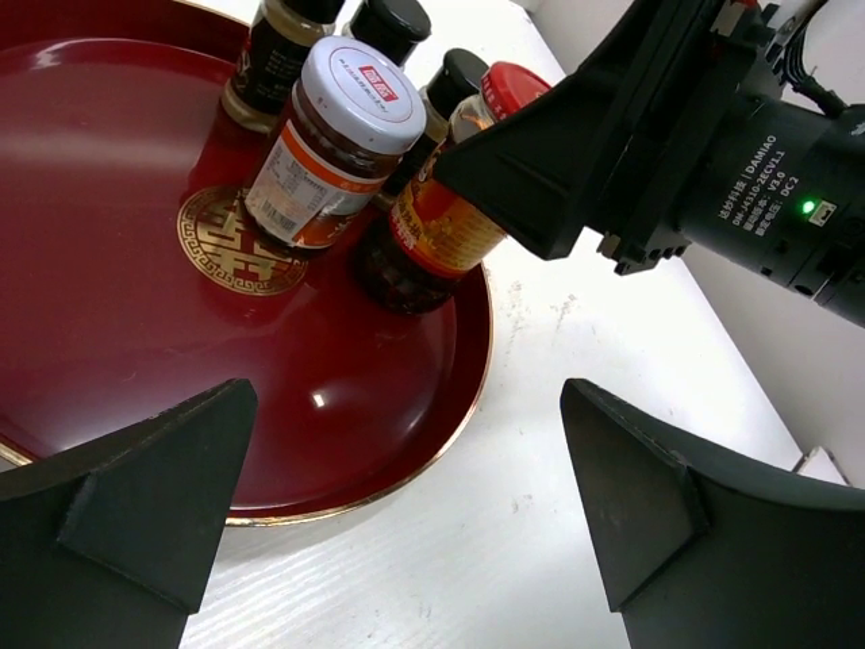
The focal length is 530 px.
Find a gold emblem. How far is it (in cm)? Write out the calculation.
Pixel: (223, 246)
Endpoints: (189, 198), (276, 292)
Size in pixels = sqrt((276 - 189)**2 + (292 - 198)**2) = 128 px
Actual size ~ 6.6 cm
Depth = focal length * actual size / size in pixels = 530 * 6.6 / 128 = 27.3 cm
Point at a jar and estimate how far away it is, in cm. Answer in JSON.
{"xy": [353, 115], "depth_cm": 22.3}
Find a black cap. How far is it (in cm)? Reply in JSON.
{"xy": [454, 81], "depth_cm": 28.0}
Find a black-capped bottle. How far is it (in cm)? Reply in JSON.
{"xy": [287, 27], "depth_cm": 26.7}
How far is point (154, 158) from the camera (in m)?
0.270
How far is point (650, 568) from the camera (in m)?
0.092
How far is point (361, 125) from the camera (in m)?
0.225
